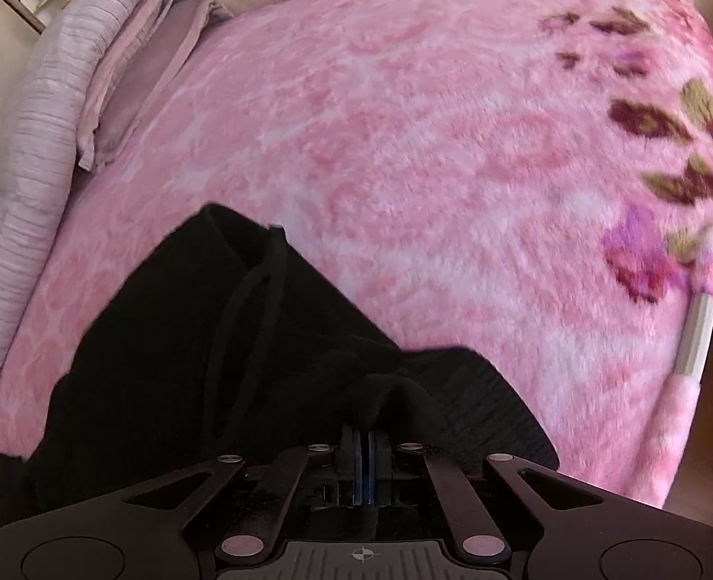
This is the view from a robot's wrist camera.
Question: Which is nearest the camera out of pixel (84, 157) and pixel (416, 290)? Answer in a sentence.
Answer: Pixel (416, 290) is in front.

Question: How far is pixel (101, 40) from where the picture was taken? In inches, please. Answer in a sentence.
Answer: Its depth is about 21.0 inches.

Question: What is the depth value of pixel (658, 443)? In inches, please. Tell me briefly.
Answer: 6.3 inches, roughly.

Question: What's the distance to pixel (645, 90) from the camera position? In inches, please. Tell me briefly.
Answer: Close to 9.3 inches.

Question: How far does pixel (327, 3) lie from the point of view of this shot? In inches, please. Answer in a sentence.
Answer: Its depth is about 21.3 inches.

